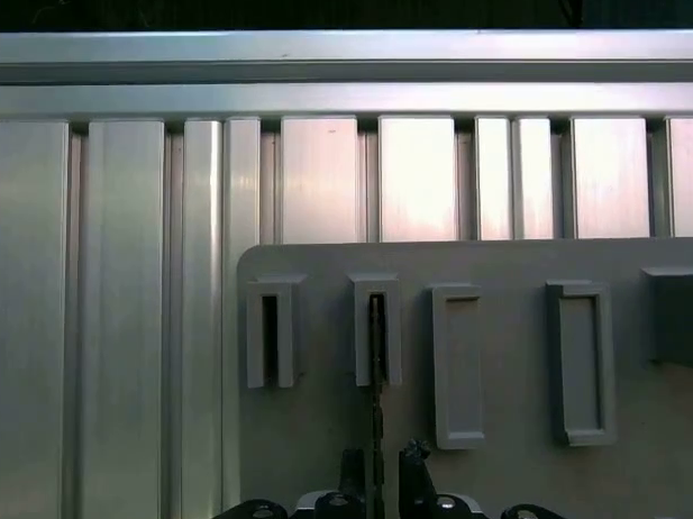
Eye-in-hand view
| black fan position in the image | not in this picture |
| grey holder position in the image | <511, 273> |
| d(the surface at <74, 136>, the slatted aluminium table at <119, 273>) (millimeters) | 60 |
